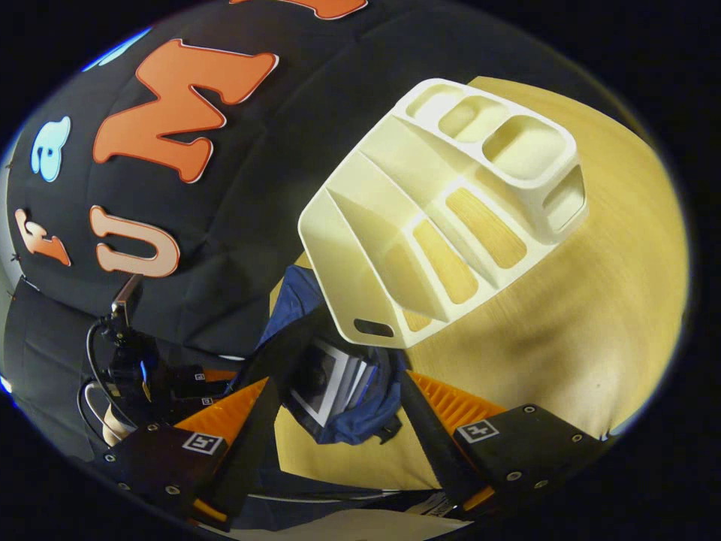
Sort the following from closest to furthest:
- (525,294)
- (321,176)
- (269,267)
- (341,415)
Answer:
(525,294) → (341,415) → (321,176) → (269,267)

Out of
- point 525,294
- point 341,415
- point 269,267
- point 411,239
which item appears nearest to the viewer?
point 525,294

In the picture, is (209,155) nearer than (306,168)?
Yes

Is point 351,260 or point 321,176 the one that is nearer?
point 351,260

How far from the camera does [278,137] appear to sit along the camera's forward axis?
15.53 inches

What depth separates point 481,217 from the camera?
0.34m

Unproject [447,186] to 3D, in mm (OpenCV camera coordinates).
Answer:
(154, -161, 373)

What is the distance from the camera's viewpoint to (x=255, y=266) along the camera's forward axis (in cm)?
67.6

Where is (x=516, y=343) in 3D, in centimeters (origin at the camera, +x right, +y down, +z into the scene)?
(20.8, 10.4, 25.4)

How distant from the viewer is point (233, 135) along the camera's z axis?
0.35 meters

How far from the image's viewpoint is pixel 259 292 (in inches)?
30.23

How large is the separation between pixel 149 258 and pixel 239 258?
27.5 cm

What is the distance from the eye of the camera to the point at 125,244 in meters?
0.41

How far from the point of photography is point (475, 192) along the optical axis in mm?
342

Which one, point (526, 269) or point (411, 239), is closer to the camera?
point (526, 269)

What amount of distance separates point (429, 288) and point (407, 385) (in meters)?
0.26

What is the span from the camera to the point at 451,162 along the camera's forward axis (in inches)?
12.82

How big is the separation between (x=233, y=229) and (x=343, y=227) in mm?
322

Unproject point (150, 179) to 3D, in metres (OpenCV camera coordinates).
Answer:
(-0.429, -0.228, 0.326)

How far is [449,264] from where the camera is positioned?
14.27 inches

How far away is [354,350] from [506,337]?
0.23 metres

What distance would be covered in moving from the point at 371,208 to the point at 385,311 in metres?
0.19

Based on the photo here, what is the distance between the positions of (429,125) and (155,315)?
98.1cm
